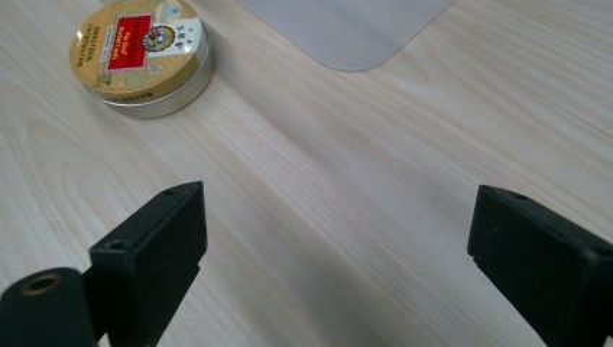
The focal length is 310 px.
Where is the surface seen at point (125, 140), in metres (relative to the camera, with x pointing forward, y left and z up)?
(0.166, 0.096, 0.018)

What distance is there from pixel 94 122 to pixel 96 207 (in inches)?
2.00

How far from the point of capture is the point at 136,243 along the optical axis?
0.061 m

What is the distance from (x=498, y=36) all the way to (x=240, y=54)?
0.153 meters

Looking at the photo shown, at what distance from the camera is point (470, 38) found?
0.185 m

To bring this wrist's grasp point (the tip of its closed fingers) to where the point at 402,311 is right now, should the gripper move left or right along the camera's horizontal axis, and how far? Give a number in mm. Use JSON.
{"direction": "right", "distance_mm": 32}

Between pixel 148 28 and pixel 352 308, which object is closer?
pixel 352 308

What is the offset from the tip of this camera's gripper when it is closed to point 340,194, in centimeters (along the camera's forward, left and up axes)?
(3.8, -0.8, -0.1)

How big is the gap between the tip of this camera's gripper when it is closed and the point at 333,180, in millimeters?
42

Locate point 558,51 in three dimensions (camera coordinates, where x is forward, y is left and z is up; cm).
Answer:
(17.9, -14.6, 7.1)

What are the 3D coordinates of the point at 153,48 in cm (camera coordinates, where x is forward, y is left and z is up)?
(16.0, 7.7, 6.5)

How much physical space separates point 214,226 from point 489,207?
0.113 metres

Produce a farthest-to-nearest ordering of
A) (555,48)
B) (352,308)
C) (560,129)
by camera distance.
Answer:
(555,48), (560,129), (352,308)

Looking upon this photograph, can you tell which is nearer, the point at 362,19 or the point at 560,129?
the point at 560,129

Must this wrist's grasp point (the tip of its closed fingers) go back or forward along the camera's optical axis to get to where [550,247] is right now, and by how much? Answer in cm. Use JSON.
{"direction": "back", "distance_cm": 4.6}

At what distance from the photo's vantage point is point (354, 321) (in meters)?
0.129

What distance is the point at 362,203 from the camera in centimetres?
14.8

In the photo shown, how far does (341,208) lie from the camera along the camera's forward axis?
148 mm

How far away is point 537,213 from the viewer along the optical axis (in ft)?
0.239

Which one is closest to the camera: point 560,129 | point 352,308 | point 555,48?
point 352,308

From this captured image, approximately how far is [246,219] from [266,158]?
0.106ft

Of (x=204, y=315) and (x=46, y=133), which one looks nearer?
(x=204, y=315)

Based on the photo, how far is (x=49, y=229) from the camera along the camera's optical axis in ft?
0.491

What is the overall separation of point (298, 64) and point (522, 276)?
0.150 metres

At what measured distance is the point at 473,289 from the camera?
0.132m

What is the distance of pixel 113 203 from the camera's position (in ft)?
0.503

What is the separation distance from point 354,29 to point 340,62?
0.027 metres
